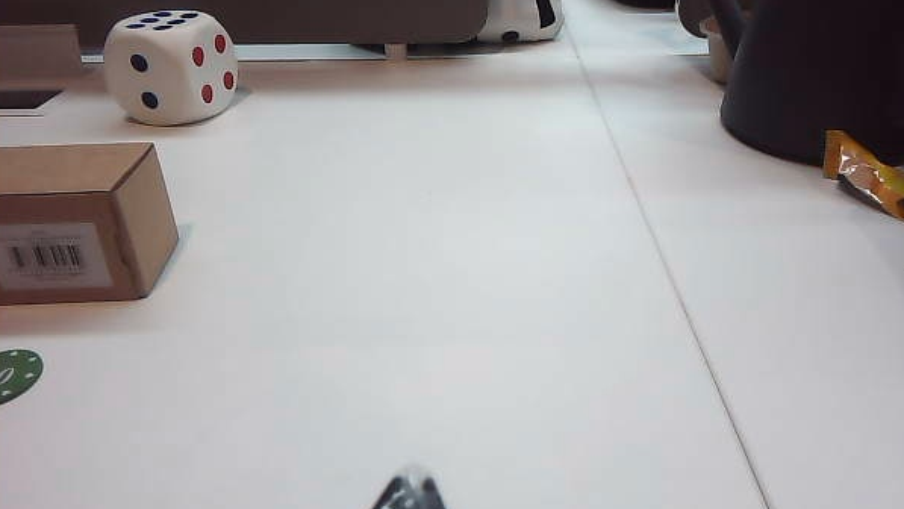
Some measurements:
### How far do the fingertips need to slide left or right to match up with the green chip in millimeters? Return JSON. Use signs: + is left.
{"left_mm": 217}

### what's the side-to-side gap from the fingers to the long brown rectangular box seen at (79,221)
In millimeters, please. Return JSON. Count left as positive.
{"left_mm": 201}

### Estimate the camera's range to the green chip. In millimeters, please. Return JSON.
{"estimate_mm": 329}

